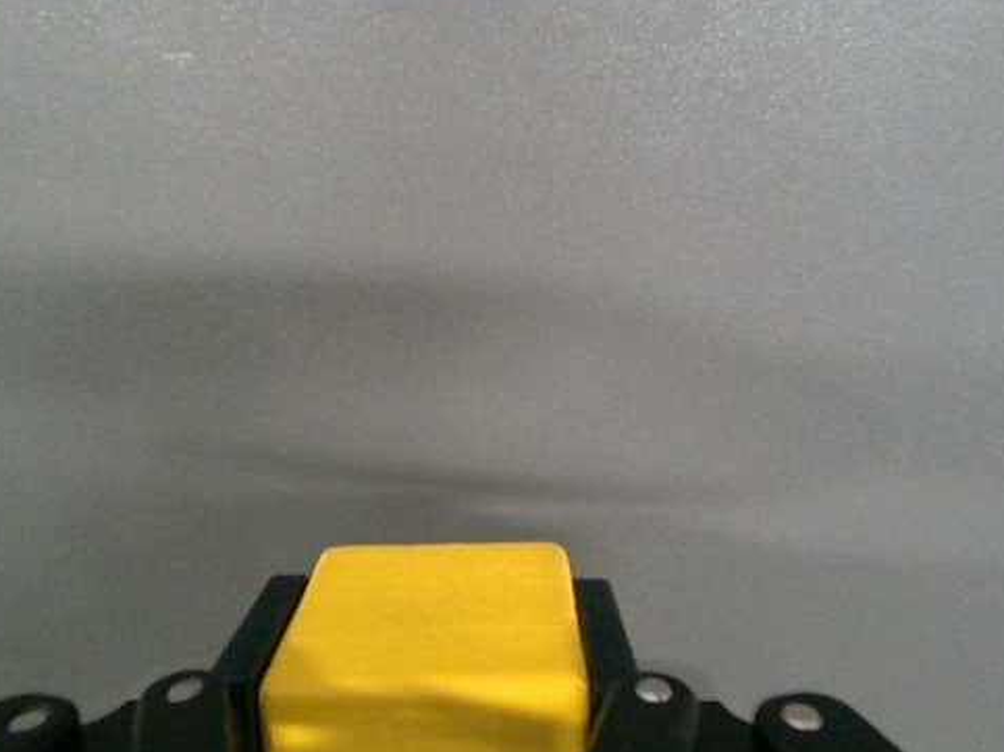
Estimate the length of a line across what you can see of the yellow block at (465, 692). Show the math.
True span: about 4.8 cm
Edges: (260, 692), (587, 692)
Span in pixels = 587 - 260 = 327 px
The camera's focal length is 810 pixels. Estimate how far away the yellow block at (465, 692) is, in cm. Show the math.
Distance = focal length * true span / span in pixels = 810 * 4.8 / 327 = 11.9 cm
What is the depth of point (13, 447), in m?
0.21
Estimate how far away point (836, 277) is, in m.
0.20
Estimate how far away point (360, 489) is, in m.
0.22
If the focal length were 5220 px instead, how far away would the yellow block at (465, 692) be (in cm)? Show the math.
Distance = focal length * true span / span in pixels = 5220 * 4.8 / 327 = 76.6 cm
